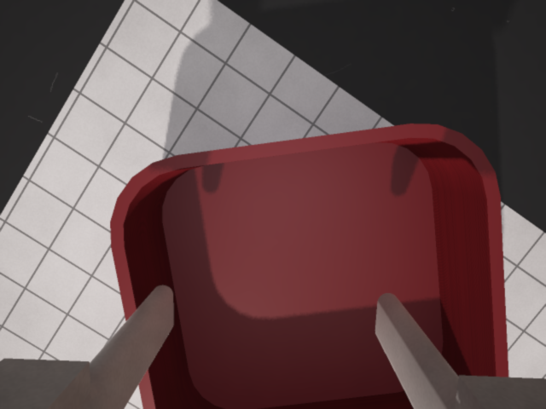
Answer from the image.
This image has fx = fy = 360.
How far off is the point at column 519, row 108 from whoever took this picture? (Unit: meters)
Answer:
It's 0.155 m away.
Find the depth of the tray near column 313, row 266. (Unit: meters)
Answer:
I'd say 0.161 m.
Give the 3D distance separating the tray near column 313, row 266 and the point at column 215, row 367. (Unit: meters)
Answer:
Approximately 0.067 m.
